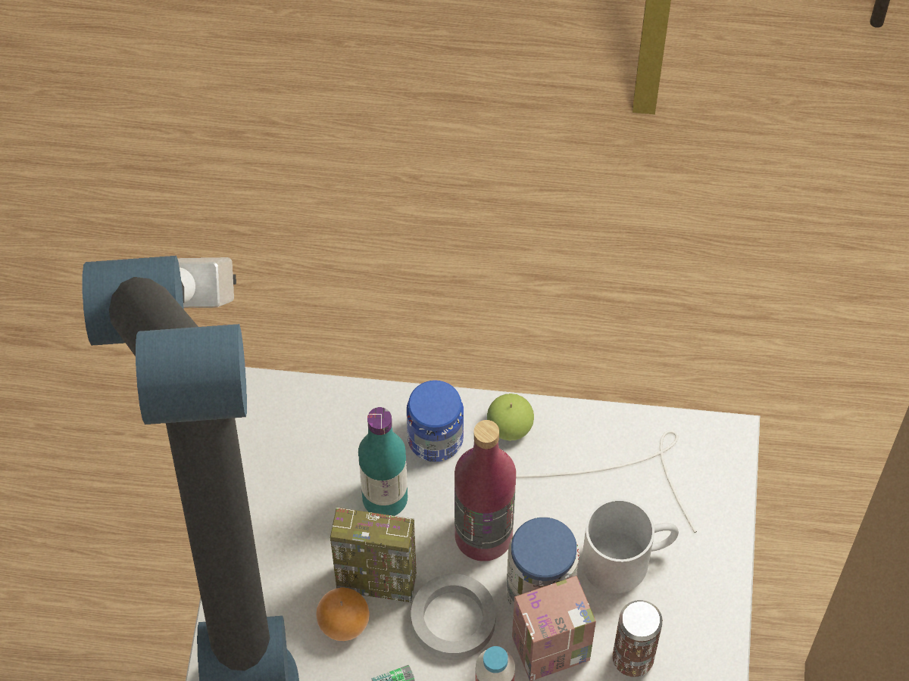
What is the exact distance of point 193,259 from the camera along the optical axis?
8.479 feet

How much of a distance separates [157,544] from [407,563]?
124.2cm

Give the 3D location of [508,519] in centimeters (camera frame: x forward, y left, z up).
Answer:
(269.3, -6.8, -22.6)

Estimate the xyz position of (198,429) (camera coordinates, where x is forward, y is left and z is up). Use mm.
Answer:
(2172, 261, -90)

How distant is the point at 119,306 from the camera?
2.323 metres

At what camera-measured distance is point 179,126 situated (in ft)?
13.827

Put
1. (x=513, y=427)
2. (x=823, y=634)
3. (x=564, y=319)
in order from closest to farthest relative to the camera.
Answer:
(x=513, y=427), (x=823, y=634), (x=564, y=319)

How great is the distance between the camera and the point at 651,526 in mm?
2683

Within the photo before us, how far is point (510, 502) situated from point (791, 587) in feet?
4.015

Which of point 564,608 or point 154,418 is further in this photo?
point 564,608

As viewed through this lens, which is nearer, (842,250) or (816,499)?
(816,499)

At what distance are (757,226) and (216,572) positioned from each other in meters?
1.976

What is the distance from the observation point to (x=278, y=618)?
101.85 inches

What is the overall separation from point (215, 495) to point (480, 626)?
560 mm

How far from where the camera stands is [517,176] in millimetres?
4156

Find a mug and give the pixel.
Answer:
(620, 545)

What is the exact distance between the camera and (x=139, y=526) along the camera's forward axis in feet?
12.456

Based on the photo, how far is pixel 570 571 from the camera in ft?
8.619
